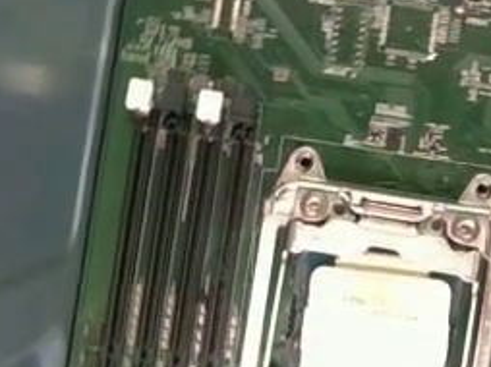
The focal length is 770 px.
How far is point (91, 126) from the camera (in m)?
0.233
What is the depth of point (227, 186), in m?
0.239
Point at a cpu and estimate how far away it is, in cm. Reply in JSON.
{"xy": [374, 333], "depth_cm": 23.1}
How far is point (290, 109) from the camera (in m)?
0.241
